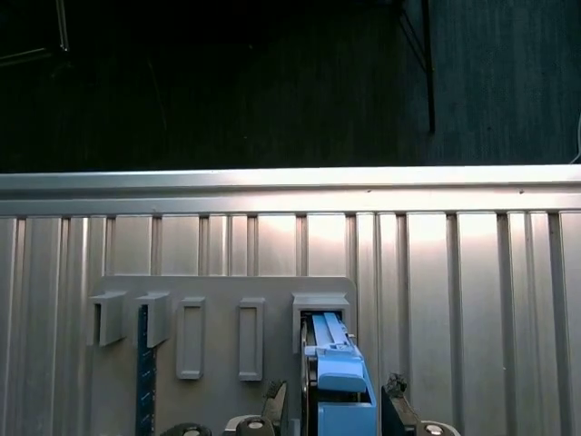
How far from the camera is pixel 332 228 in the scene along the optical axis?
0.937ft

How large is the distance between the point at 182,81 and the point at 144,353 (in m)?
1.025

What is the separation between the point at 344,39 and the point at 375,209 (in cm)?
98.6

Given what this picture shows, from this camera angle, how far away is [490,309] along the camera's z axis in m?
0.280

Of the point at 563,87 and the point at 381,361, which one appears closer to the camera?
the point at 381,361

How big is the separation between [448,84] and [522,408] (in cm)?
101.5

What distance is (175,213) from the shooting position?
28.8cm

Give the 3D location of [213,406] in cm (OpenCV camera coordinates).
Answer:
(-5.9, 14.2, 27.4)

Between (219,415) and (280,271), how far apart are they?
4.71 inches

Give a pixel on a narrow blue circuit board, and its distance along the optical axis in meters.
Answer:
(143, 364), 0.258 meters

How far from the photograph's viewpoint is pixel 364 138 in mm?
1066

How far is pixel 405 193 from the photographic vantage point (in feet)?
0.937

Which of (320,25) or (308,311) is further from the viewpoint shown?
(320,25)

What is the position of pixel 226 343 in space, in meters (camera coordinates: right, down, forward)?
(-0.049, 0.093, 0.274)

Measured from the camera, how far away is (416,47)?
1083 millimetres

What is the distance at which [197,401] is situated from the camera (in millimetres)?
275

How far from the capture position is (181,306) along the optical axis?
267 millimetres

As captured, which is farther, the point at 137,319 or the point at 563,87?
the point at 563,87
